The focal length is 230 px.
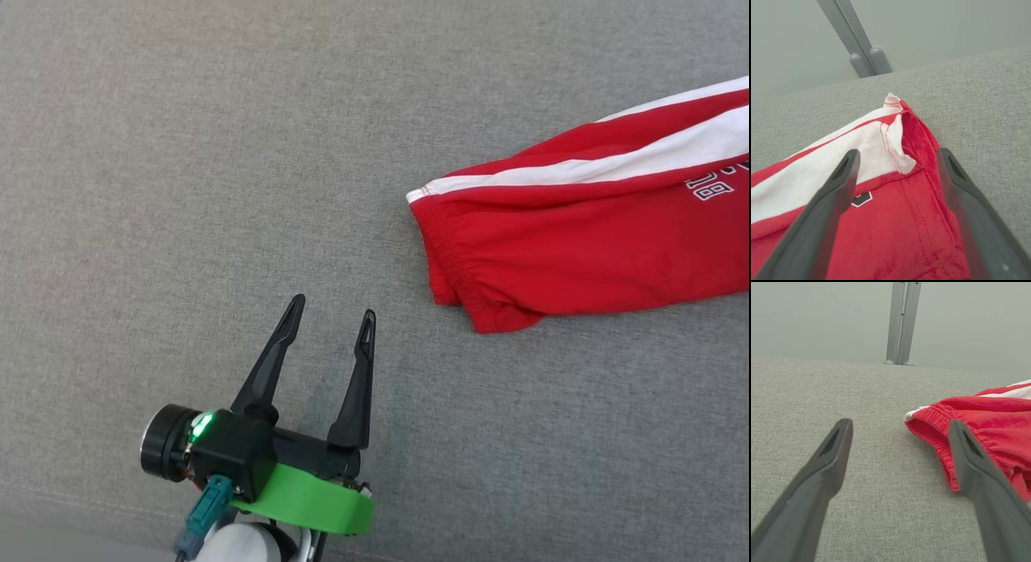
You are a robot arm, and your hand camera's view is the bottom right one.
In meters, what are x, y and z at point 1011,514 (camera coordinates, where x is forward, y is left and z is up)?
(0.066, -0.034, -0.026)

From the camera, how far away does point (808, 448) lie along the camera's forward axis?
231 millimetres

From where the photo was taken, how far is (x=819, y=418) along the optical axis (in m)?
0.27

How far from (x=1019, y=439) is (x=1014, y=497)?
0.18m

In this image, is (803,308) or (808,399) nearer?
(808,399)

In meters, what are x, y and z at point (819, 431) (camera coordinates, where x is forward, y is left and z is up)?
(0.250, 0.076, -0.010)

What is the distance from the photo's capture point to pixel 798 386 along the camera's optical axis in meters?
0.32

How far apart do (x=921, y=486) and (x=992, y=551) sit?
0.14 meters

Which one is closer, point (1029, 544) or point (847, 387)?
point (1029, 544)

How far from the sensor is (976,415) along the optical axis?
9.47 inches

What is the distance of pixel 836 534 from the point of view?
0.17 meters

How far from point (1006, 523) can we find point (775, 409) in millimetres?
273

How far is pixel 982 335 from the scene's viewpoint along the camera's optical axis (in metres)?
0.72

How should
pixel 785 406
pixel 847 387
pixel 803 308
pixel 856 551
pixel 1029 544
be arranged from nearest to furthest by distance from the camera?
1. pixel 1029 544
2. pixel 856 551
3. pixel 785 406
4. pixel 847 387
5. pixel 803 308

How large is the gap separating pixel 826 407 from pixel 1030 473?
229 mm

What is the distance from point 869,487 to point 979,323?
26.49 inches

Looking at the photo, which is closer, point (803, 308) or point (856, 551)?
point (856, 551)

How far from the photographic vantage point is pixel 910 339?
2.323ft

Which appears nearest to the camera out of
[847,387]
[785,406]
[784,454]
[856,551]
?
[856,551]

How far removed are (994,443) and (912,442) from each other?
0.267ft

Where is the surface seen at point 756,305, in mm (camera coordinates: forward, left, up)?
(610, 363, 317)

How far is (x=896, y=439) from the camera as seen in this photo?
251 mm

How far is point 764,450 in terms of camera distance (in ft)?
0.74
